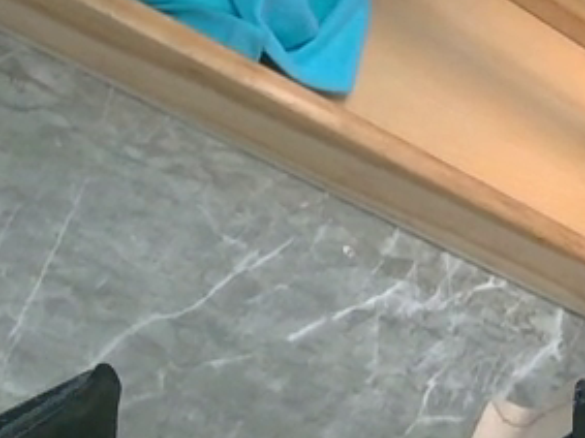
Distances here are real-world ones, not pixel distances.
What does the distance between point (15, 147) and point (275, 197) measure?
0.438 feet

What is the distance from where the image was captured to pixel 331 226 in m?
0.459

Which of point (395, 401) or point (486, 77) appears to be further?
point (486, 77)

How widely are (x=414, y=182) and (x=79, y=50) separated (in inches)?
7.25

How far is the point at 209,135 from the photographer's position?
1.482 ft

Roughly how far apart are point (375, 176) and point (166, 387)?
0.159 m

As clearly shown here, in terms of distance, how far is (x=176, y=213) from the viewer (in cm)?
42.5

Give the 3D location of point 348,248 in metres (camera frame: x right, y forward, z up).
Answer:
(0.032, 0.456, -0.017)

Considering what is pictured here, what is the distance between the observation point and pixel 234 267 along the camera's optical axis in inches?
16.71

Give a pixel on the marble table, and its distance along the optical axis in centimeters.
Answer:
(25, 255), 38.7 centimeters

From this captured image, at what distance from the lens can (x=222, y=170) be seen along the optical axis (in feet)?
1.466

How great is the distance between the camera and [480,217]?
44.9 centimetres

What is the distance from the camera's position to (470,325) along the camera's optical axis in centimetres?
46.7

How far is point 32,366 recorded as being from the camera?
0.366m

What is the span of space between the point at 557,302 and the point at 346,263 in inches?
5.78

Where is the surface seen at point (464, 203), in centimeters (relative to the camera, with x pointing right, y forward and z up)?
(9.5, 44.3, 0.8)

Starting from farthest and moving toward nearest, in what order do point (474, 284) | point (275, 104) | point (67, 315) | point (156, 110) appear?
point (474, 284)
point (156, 110)
point (275, 104)
point (67, 315)

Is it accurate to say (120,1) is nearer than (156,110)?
Yes
